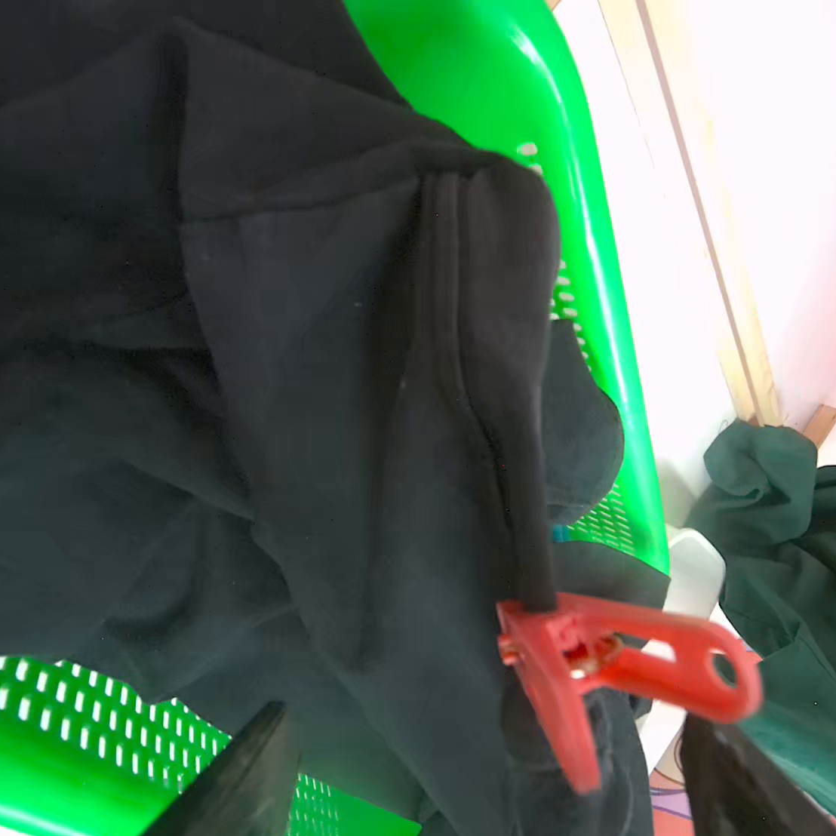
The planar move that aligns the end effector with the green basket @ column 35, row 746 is 131 mm to the left and 52 mm down.
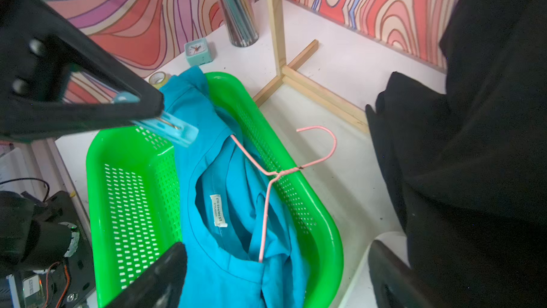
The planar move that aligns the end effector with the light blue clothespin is 85 mm to the left and 30 mm up.
